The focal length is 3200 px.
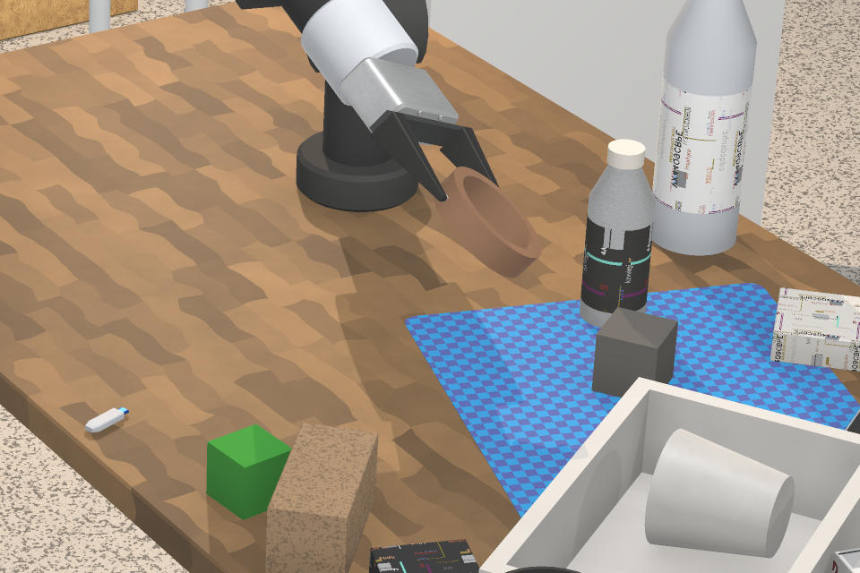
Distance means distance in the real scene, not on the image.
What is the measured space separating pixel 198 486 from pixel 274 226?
43.3cm

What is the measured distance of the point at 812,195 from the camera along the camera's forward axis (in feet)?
14.206

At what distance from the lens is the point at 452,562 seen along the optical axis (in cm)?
224.7

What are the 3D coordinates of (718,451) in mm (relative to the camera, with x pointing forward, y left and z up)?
(2288, -206, -118)

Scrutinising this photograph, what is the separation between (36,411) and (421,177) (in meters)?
0.348

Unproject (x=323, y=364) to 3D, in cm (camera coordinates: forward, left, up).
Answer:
(254.4, 8.4, -6.2)

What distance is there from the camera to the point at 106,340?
100.84 inches

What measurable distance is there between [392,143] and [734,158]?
0.363 meters

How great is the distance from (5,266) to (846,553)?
0.809 metres

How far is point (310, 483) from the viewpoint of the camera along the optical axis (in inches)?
89.53

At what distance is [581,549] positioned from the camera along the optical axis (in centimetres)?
231.5

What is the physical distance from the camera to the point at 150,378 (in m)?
2.511

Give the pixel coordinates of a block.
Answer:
[633,351]

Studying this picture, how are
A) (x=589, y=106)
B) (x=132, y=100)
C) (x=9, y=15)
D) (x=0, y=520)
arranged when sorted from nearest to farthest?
1. (x=132, y=100)
2. (x=0, y=520)
3. (x=589, y=106)
4. (x=9, y=15)

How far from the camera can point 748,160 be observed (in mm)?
3962

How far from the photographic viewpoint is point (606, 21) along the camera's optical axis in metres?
3.720

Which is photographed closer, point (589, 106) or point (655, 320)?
point (655, 320)

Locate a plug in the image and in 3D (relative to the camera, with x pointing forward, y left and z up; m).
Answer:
(106, 420), at (2.439, 0.247, -0.102)

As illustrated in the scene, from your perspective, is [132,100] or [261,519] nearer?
[261,519]
